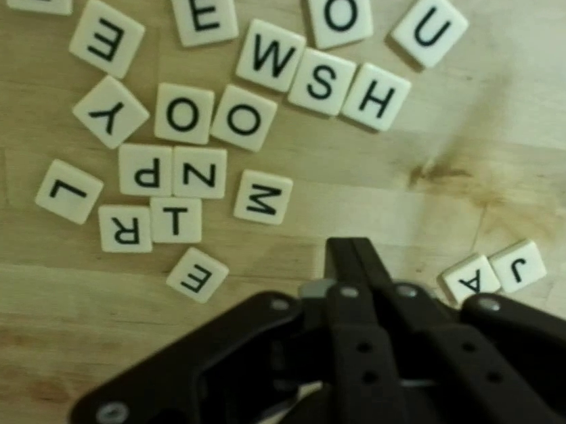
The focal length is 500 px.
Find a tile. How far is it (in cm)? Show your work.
Location: (109, 33)
Opposite edges: (93, 64), (120, 11)
Apparent span = sqrt((120 - 93)^2 + (64 - 11)^2) = 59 px
Real span ≈ 1.9 cm
Depth = focal length * real span / apparent span = 500 * 1.9 / 59 = 16.1 cm
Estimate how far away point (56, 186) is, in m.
0.177
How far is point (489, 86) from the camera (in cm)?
17.6
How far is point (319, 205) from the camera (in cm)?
19.1
